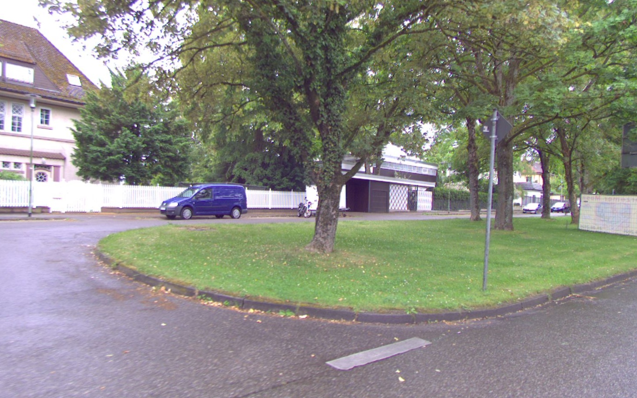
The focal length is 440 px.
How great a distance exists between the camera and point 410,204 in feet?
150

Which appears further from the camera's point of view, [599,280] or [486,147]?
[486,147]

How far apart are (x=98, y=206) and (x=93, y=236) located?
12.9 meters

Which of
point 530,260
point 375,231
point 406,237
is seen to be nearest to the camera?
point 530,260

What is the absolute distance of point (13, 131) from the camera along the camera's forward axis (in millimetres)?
25873

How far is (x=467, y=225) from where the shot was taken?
2066cm

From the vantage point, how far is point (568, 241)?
16007 millimetres

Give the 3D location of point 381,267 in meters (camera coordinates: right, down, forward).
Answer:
(1.30, 1.38, 9.36)

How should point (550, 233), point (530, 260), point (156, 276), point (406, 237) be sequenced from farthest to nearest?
1. point (550, 233)
2. point (406, 237)
3. point (530, 260)
4. point (156, 276)

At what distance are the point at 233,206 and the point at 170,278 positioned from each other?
657 inches

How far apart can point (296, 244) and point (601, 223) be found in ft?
59.5

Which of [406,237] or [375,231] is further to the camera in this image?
[375,231]

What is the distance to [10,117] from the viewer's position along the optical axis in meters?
25.7

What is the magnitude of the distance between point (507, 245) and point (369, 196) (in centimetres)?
2628

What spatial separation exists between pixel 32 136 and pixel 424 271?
27.1 meters

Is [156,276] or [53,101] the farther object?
[53,101]

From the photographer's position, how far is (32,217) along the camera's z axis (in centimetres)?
1770

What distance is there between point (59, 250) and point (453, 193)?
156 feet

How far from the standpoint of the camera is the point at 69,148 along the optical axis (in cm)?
2818

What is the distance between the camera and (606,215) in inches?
864

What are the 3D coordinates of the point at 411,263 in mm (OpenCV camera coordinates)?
(2040, 1381, 9898)

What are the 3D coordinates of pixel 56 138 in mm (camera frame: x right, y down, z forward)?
(-17066, -3827, 27522)

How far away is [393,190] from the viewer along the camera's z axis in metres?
43.6
